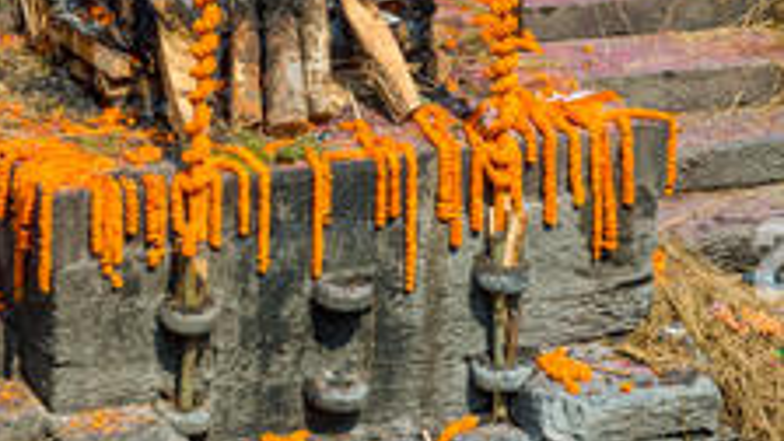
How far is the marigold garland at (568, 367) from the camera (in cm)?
1107.8
